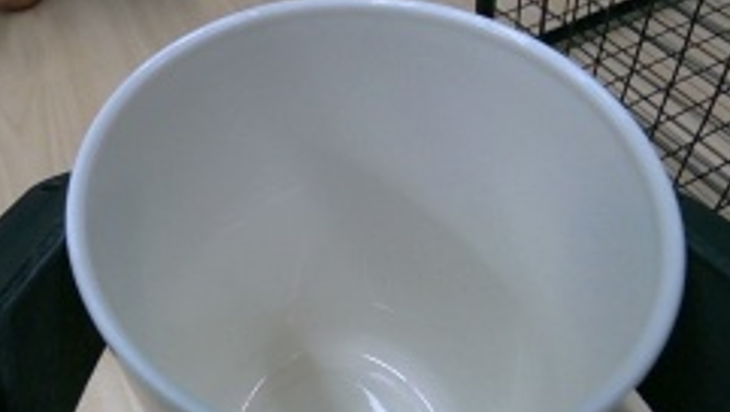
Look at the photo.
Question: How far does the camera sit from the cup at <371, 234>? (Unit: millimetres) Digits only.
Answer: 118

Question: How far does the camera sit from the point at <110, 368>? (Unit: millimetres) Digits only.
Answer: 208

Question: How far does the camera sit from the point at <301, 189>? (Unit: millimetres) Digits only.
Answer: 107

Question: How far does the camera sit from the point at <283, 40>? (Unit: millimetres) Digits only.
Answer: 89

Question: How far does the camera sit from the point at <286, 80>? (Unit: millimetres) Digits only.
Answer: 93

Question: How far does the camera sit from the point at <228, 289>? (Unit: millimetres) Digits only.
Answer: 110

